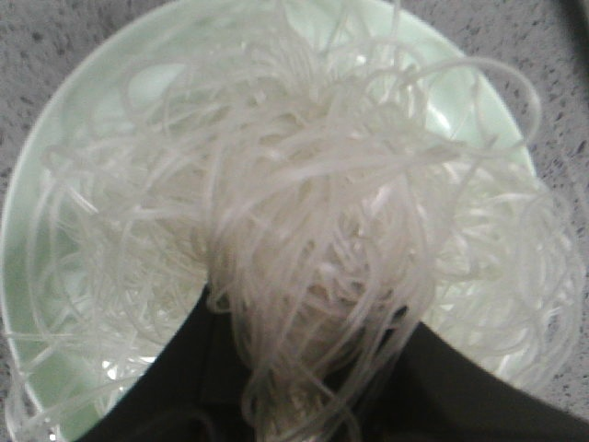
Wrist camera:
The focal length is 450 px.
point <185, 383> observed depth (centimeters):
7.4
point <276, 205>–point <398, 172> distance (centimeters):
3.3
point <398, 172> depth (from camera) (centimeters):
11.2
point <445, 238>/point <209, 423> farther from lens:
point <445, 238>
Distance (point <493, 271>, point <445, 238>) (centimeters):
3.5
camera range to point <322, 75> (centimeters):
15.0
closer one (point <493, 271>, point <276, 205>):
point <276, 205>
